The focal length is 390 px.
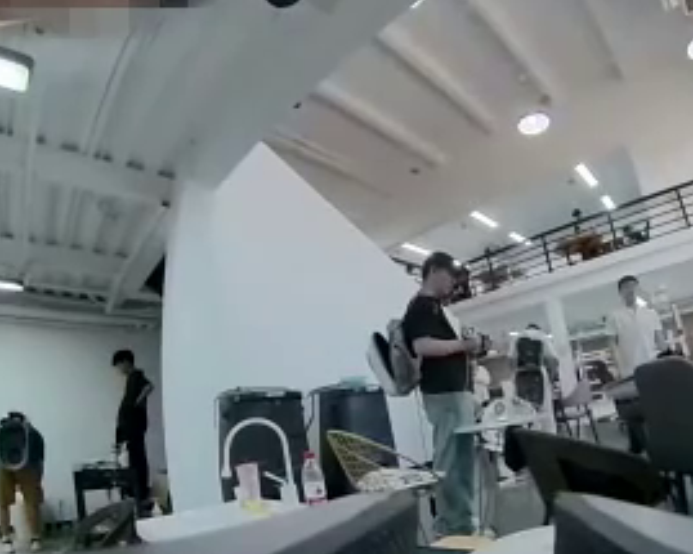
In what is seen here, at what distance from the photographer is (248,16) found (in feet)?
5.78

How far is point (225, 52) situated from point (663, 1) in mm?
5438

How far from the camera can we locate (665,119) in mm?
4726

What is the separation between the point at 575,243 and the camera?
5965 millimetres

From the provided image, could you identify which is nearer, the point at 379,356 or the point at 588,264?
the point at 379,356

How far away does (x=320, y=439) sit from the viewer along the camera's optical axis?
3.11 m

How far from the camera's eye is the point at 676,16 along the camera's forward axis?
3.71 m

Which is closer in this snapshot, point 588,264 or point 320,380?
point 320,380

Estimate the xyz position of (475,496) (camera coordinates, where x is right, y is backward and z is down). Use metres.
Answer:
(0.626, -1.810, 1.176)

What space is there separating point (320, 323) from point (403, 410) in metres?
1.23

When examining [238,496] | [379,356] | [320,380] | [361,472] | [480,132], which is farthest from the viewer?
[480,132]

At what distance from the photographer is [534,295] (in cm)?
616.6

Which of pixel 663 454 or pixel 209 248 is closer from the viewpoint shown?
pixel 663 454

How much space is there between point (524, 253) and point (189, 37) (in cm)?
658.6

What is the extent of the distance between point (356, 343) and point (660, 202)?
17.374 feet

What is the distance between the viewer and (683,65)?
440.9 centimetres

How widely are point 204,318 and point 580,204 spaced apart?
704.4cm

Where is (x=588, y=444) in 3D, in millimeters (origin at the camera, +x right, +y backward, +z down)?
(642, -868, 471)

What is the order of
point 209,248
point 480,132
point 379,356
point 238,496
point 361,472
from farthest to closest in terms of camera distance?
point 480,132 > point 209,248 > point 379,356 > point 361,472 > point 238,496

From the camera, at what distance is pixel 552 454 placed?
94.8 centimetres

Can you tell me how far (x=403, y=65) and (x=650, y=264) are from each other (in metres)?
5.00

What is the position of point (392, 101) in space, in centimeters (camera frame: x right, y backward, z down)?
(67.6, -647.9, -301.8)

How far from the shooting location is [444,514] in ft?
6.10
